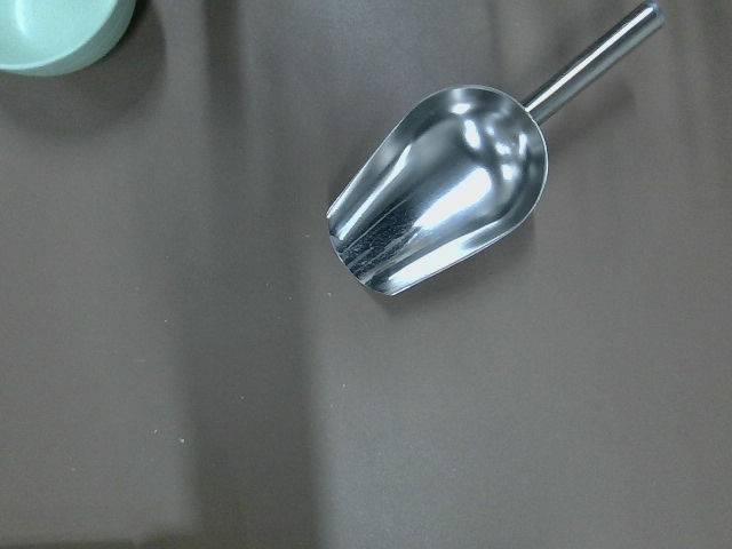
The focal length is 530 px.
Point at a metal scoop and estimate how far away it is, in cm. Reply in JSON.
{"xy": [440, 207], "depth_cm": 34.1}
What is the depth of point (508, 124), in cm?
32.8
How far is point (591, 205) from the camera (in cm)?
36.0
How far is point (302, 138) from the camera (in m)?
0.37
